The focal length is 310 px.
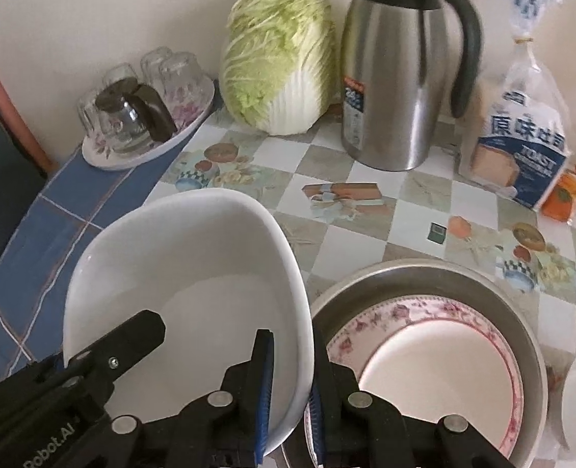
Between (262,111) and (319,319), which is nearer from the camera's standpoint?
(319,319)

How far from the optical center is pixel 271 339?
10.9 centimetres

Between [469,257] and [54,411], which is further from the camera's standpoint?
[469,257]

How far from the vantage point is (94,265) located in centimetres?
12.5

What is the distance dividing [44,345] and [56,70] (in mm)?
813

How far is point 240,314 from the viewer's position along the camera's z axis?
143 millimetres

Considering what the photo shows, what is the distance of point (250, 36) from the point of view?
29.5 cm

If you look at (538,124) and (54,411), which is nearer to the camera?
(54,411)

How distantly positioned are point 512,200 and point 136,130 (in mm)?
558

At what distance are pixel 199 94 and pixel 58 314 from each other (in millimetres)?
427

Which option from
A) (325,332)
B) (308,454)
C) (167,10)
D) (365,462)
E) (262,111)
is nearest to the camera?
(365,462)

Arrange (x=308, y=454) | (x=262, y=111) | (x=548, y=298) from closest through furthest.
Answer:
(x=308, y=454) < (x=548, y=298) < (x=262, y=111)

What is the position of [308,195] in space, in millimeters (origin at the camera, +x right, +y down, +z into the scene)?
(25, -47, 374)

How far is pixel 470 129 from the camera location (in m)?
0.318

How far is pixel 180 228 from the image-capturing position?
0.449 ft

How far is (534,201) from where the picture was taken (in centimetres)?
31.3

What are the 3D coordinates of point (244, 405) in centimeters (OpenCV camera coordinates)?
(-1.2, 4.6, 7.5)

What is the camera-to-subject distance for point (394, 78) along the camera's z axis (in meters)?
0.286

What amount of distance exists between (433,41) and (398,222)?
0.674 ft

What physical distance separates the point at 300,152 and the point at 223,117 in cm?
16.0

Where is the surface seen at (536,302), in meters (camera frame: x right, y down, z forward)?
(0.281, 0.070, 0.264)

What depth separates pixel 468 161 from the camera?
13.49 inches

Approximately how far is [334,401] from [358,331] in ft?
0.527
